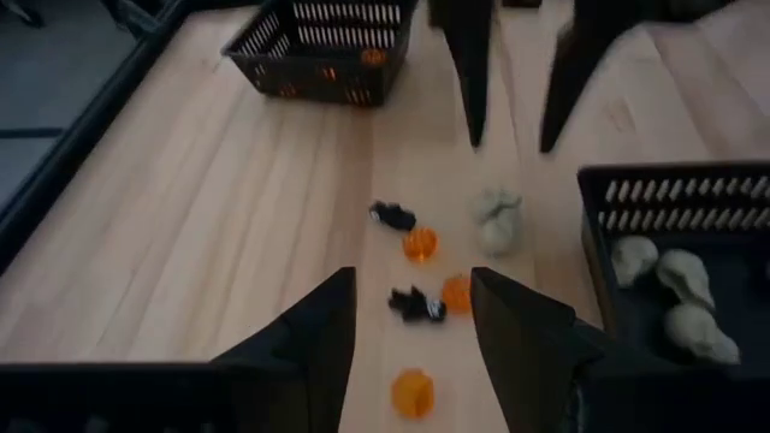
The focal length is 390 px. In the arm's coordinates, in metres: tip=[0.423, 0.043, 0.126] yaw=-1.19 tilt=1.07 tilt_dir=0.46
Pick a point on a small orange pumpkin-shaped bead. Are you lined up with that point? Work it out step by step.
Small orange pumpkin-shaped bead: at (410, 390)
Going straight down, the gripper lands at: (440, 410)
Gap right in the image ≈ -0.014 m
Gap up in the image ≈ 0.008 m
Image right, in the arm's axes = (cos(yaw), sin(yaw)) = (cos(-1.19), sin(-1.19)) = (0.372, -0.928)
Image up, in the arm's axes = (-sin(yaw), cos(yaw)) = (0.928, 0.372)
Move = gap right × image right + gap up × image up = -0.014 × (0.372, -0.928) + 0.008 × (0.928, 0.372) = (0.002, 0.016) m
Target = tip + move = (0.423, 0.043) + (0.002, 0.016) = (0.425, 0.059) m
Distance to move = √(0.002² + 0.016²) = 0.016 m
Lined up (within 0.02 m)? 0.016 < 0.02, so yes
